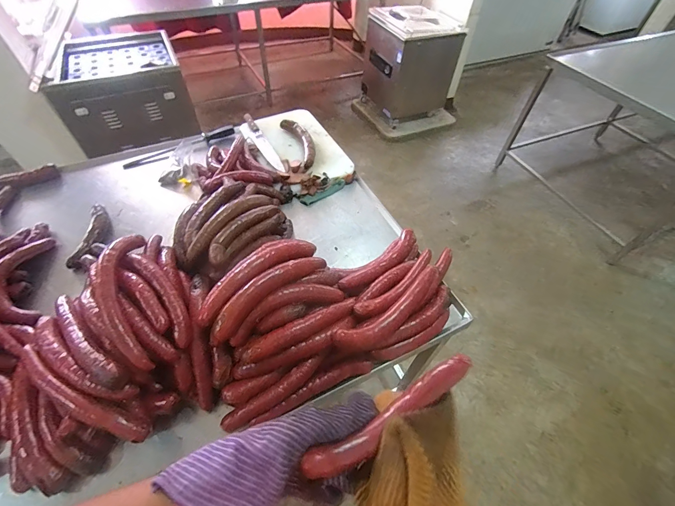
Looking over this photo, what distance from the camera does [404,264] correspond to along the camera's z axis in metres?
0.837

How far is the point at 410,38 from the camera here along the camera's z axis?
2.212 meters

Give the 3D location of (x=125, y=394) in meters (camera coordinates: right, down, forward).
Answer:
(-0.389, 0.260, 0.584)

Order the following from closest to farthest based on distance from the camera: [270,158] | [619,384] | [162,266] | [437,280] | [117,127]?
[162,266] → [437,280] → [270,158] → [619,384] → [117,127]

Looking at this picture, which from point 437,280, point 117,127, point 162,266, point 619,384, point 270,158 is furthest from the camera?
point 117,127

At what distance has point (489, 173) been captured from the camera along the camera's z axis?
241.7 cm

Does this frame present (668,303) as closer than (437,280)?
No

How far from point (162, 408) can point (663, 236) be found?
2735 mm

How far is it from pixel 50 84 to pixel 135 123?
36.2 centimetres

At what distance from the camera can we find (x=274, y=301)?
2.172ft

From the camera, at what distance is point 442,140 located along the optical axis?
2.676 metres

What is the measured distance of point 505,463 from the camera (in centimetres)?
131.0

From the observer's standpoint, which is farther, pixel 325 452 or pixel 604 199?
pixel 604 199

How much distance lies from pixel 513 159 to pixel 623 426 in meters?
1.833

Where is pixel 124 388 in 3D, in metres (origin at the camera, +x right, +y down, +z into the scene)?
(-0.387, 0.246, 0.580)

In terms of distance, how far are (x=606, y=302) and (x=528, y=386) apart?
769 millimetres

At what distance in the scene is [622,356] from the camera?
1565mm

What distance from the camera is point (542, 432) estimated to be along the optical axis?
1.388 meters

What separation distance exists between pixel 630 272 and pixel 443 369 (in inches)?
80.49

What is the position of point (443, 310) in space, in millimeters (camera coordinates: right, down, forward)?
(257, 139, 773)

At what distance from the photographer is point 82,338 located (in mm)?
613

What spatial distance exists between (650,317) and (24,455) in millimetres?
2465

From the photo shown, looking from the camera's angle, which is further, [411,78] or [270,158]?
[411,78]
